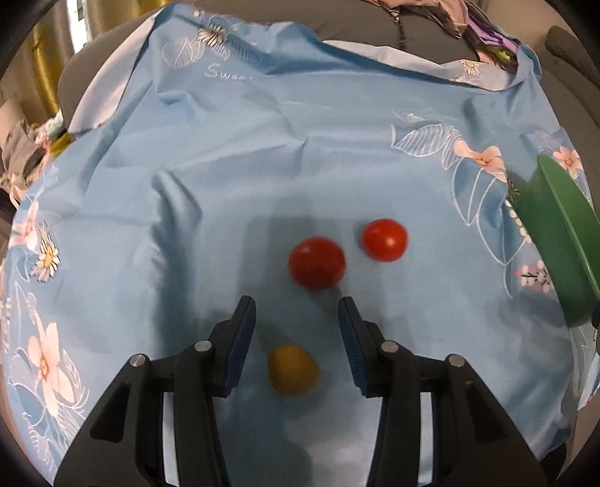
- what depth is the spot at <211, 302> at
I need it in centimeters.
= 12.8
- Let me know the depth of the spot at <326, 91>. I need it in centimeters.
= 27.6
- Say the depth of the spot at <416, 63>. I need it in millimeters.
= 325
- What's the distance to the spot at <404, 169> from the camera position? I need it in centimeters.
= 18.6
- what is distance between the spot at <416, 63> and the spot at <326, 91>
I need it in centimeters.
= 26.9
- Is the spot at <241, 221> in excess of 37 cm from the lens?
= no
